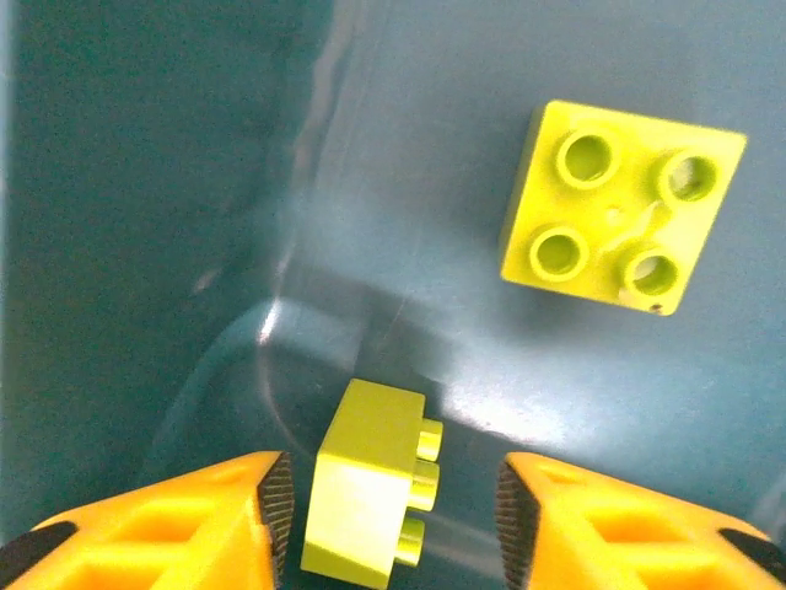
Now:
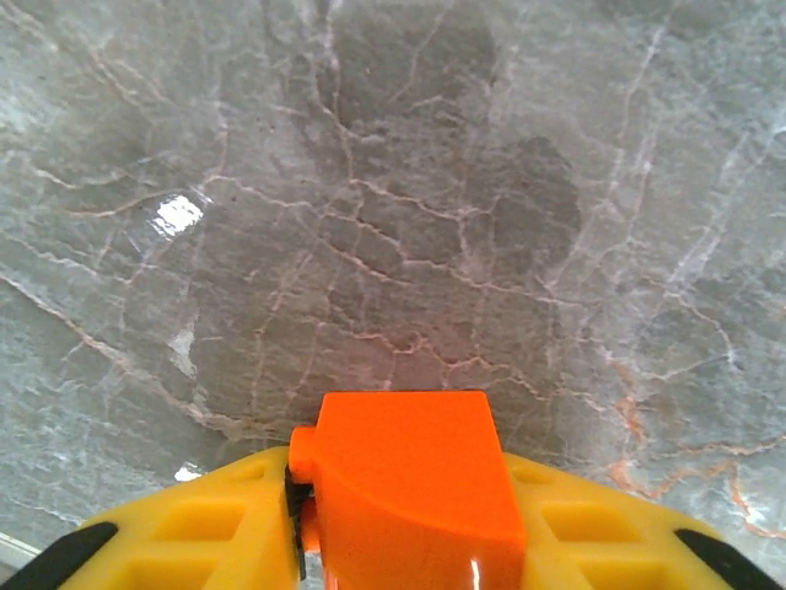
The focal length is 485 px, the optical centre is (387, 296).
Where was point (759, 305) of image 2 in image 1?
out of view
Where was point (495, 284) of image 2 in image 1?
out of view
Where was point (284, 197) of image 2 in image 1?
out of view
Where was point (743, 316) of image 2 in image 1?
out of view
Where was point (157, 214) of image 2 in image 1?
out of view
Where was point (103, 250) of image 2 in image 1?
out of view
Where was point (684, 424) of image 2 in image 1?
out of view
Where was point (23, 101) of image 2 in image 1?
out of view
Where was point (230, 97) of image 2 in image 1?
out of view
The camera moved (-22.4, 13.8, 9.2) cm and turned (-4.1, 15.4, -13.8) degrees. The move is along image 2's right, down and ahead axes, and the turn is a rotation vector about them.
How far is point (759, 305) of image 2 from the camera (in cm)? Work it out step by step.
In image 1: out of view, so can't triangulate
Estimated depth ≈ 8.1 cm
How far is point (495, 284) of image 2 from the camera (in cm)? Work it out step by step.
In image 1: out of view, so can't triangulate
Estimated depth ≈ 7.9 cm
